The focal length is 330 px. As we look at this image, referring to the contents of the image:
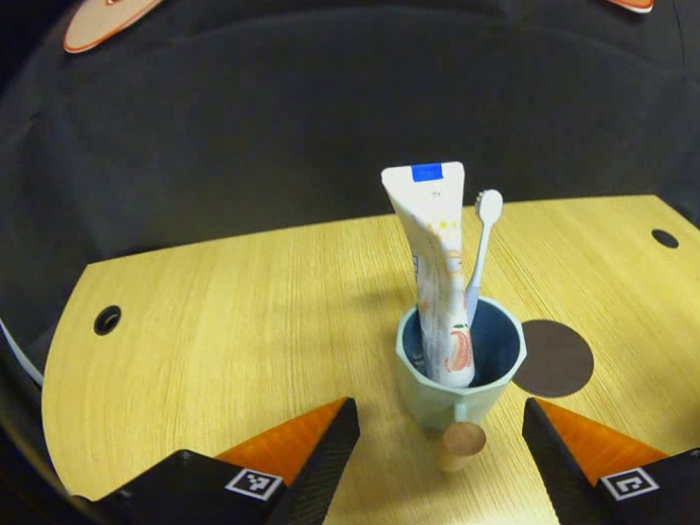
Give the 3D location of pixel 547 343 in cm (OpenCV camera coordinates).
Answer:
(18.7, 9.2, 26.2)

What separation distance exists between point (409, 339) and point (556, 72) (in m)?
0.396

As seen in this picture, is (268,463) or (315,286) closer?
(268,463)

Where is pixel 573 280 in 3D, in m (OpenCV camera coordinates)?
(0.262, 0.025, 0.317)

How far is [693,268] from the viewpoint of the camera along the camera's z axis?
11.03 inches

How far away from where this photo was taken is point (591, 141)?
1.180ft

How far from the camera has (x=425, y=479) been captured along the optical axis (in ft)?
0.625

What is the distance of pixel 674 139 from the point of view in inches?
11.97

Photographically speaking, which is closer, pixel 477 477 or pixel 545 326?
pixel 477 477

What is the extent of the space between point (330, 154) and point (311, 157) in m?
0.025

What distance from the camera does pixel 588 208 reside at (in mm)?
432

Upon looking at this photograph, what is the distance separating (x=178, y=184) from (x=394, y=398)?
399 mm

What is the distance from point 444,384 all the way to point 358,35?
1.203ft

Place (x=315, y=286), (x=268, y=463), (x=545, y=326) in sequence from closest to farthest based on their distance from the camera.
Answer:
1. (x=268, y=463)
2. (x=545, y=326)
3. (x=315, y=286)

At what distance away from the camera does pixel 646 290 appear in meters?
0.278

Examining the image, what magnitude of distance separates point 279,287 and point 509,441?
311 mm

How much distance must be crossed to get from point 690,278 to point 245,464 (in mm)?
550

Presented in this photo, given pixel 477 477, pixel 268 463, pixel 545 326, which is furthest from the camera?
pixel 545 326

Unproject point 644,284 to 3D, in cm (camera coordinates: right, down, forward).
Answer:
(37.1, 3.4, 28.6)

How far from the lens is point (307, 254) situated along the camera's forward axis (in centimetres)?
43.9

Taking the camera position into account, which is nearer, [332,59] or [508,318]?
[508,318]

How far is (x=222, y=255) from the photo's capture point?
0.459 m

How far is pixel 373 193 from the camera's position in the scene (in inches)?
17.24
